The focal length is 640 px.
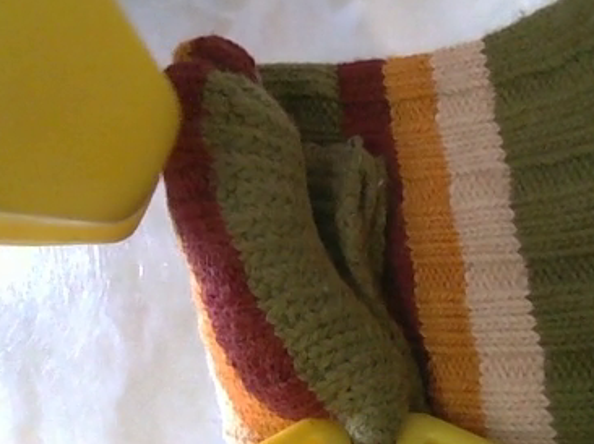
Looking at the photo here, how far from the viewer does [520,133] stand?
3.45 inches

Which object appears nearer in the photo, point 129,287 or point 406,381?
point 406,381

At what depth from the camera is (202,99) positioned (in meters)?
0.089

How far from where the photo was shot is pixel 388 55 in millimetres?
114

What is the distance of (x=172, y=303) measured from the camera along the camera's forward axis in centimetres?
13.6

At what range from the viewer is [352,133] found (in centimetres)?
10.4

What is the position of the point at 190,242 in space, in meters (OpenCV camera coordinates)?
(-0.014, 0.003, 0.089)

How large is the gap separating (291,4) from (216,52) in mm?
39

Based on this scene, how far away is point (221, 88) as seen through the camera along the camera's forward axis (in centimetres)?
8.9

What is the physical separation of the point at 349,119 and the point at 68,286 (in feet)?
0.281

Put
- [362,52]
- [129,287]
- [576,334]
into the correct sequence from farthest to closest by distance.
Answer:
[129,287], [362,52], [576,334]

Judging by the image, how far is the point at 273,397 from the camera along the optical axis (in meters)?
0.087

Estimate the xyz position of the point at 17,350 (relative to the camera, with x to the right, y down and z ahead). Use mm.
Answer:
(-68, 32, 163)

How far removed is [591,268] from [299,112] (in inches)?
2.09

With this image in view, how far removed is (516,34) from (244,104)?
4.1 cm

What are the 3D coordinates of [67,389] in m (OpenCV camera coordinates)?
(-0.052, 0.038, 0.151)

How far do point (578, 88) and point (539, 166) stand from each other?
0.038 ft

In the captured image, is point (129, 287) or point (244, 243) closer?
point (244, 243)

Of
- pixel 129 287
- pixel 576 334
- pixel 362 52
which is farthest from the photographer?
pixel 129 287

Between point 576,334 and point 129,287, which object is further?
point 129,287

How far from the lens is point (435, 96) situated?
0.098 meters

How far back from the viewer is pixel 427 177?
96 mm
